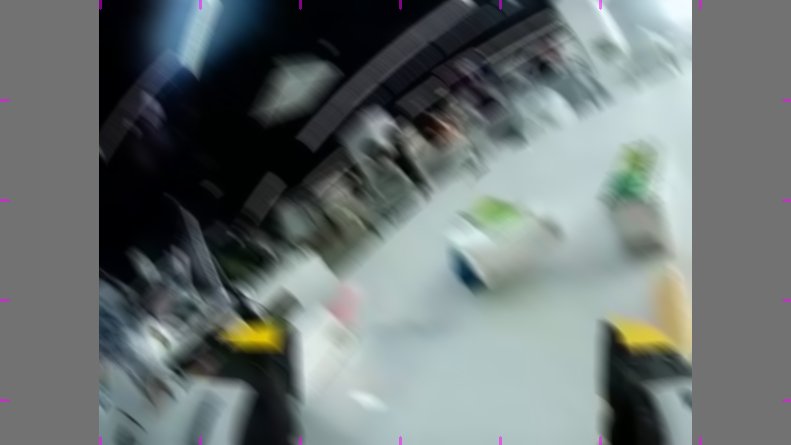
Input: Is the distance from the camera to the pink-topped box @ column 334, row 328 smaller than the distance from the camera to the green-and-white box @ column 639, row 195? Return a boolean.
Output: false
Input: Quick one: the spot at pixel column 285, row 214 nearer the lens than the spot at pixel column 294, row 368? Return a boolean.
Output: false
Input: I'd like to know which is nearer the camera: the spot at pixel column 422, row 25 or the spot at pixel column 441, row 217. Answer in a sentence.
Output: The spot at pixel column 441, row 217 is closer.
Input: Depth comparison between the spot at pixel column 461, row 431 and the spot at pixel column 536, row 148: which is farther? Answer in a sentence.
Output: It would be the spot at pixel column 536, row 148.
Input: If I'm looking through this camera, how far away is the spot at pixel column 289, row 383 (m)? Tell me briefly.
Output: 0.083 m, roughly.
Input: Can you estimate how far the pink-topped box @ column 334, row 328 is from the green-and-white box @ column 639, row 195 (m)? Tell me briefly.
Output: Straight line: 0.368 m.
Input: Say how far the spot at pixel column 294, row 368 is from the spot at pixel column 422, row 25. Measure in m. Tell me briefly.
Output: About 4.484 m apart.
